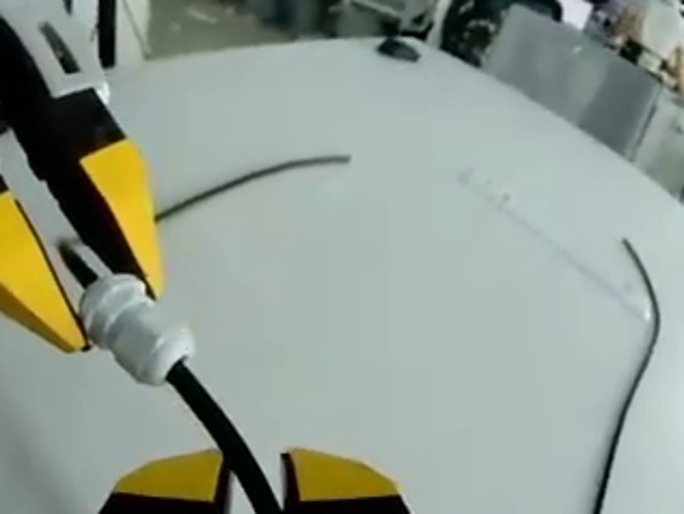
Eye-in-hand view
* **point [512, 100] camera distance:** 37.1in
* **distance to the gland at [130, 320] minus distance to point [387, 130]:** -19.8in
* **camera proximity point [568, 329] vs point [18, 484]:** point [18, 484]
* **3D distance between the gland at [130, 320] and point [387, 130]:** 21.6in
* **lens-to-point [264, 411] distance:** 10.3in
